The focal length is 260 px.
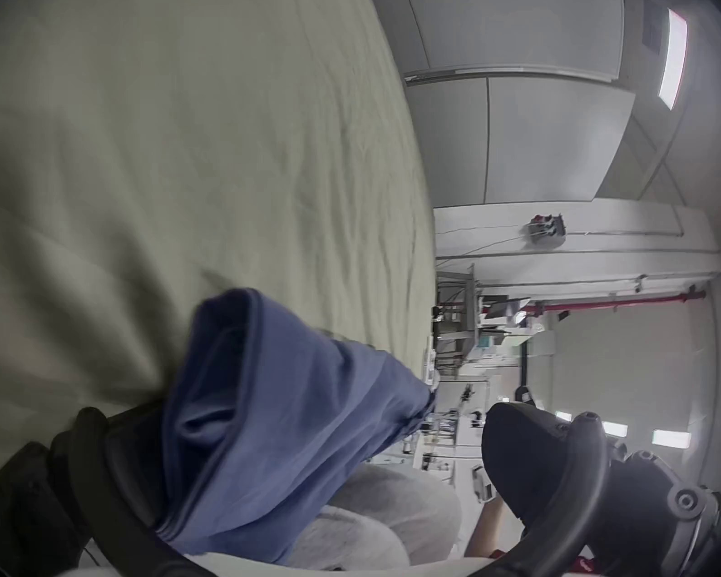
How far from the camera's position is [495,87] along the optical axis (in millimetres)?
1015

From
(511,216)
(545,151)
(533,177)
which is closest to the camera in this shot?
(545,151)

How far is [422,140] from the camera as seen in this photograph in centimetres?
146.3

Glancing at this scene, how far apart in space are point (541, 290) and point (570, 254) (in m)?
0.535

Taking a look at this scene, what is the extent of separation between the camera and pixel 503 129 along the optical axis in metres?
1.272

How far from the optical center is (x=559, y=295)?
2.431 meters

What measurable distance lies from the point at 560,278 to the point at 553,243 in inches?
16.18

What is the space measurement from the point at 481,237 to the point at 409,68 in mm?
1933

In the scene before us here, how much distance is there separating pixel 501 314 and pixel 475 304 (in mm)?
563

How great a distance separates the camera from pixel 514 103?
3.539 feet

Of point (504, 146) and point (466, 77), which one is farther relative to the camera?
point (504, 146)

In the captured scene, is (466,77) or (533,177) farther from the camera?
(533,177)

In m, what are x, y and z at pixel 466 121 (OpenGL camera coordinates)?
(0.659, 1.001, -1.279)

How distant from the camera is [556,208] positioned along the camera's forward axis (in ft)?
7.852

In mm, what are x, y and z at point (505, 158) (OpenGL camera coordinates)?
(1031, 895, -1490)

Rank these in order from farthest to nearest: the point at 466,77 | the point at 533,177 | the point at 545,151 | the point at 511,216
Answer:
1. the point at 511,216
2. the point at 533,177
3. the point at 545,151
4. the point at 466,77

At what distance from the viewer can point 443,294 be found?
2.858m

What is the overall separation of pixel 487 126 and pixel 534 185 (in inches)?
28.91

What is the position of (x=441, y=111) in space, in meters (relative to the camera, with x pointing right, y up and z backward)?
(0.496, 1.028, -1.242)

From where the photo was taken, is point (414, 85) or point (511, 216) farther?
point (511, 216)

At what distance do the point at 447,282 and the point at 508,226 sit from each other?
0.938m

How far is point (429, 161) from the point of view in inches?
64.54

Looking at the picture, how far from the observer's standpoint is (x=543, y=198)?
177.5 cm
